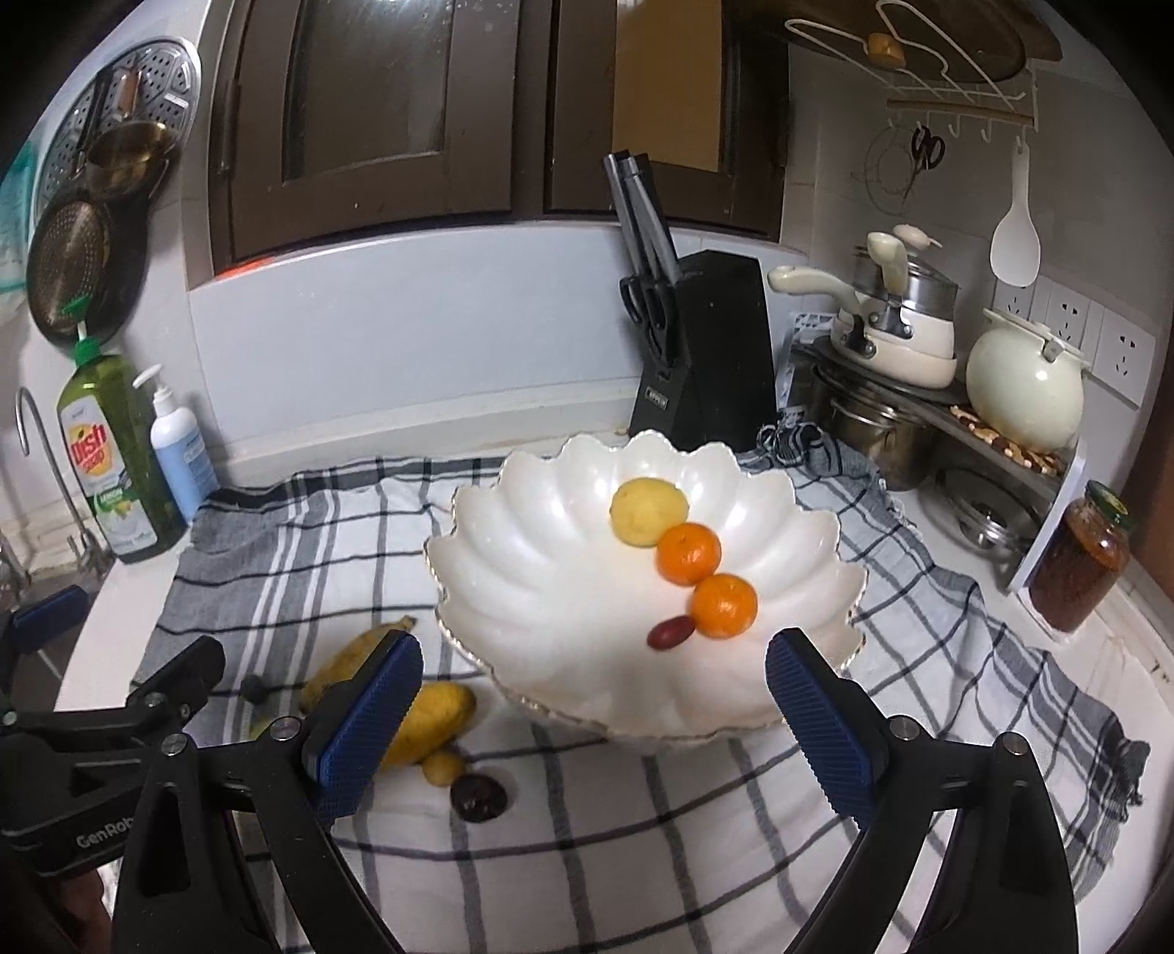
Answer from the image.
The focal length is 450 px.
1. In terms of distance to the camera, which is greater: the dark fruit at (478, 797) or the knife block?
the knife block
2. In terms of distance to the camera, which is greater: the mango or the yellow lemon?
the yellow lemon
3. In terms of distance to the camera, which is greater: the red date or the small yellow fruit at (442, 767)?
the red date
4. From this photo, how wide is the yellow lemon? Roughly is fine.
about 6 centimeters
5. How far off is the white scalloped bowl from whoever took this picture? Roughly is fine.
about 37 centimeters
